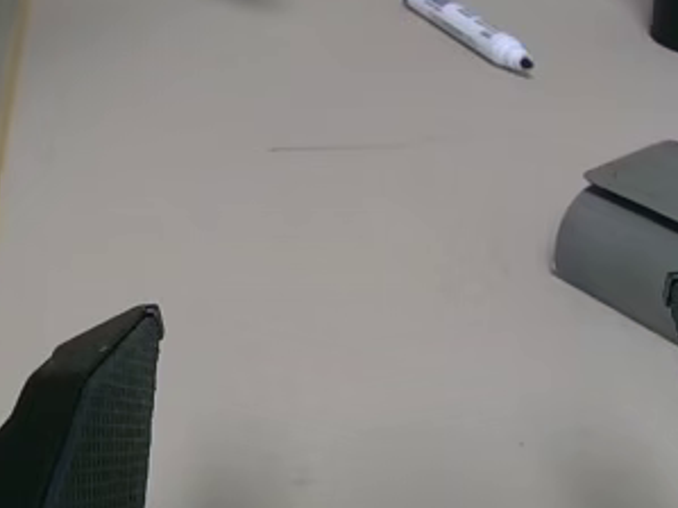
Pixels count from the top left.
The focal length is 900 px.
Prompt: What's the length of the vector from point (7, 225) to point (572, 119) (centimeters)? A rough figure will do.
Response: Just about 21 centimeters.

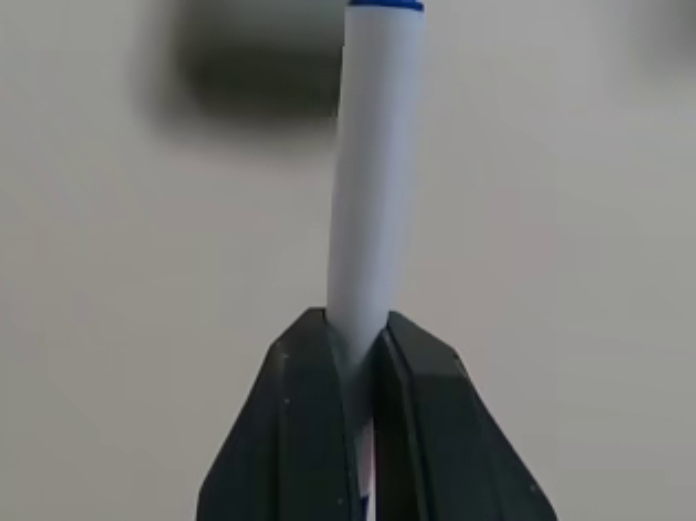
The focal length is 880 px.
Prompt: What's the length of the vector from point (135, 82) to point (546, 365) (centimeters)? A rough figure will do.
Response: Just about 16 centimeters.

